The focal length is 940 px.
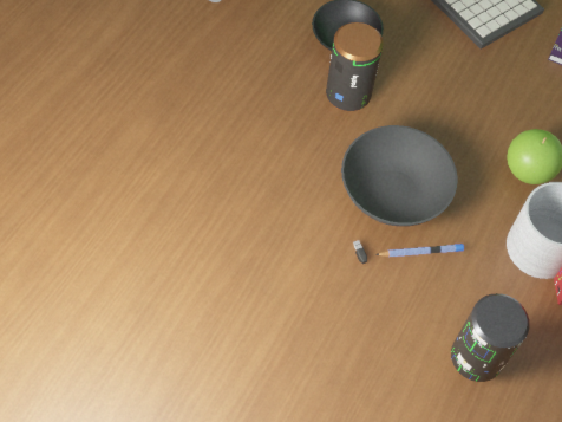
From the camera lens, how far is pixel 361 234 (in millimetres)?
1238

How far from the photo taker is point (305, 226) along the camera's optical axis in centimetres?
123.9

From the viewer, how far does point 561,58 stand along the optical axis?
1386mm

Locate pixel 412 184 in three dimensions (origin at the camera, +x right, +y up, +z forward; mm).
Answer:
(179, 35, 1275)

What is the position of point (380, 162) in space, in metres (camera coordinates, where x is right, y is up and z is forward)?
(0.137, 0.066, 1.285)

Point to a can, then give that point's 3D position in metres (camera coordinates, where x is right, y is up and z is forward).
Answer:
(489, 337), at (0.232, -0.140, 1.043)

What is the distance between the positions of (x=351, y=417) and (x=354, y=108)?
1.450 ft

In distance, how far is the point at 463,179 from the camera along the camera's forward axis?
4.227ft

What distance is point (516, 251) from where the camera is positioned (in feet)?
3.969

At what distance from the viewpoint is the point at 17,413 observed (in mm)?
1099

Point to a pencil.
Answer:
[423,251]

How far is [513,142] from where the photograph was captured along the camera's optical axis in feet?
4.153

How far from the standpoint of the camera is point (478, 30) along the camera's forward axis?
139.9 cm
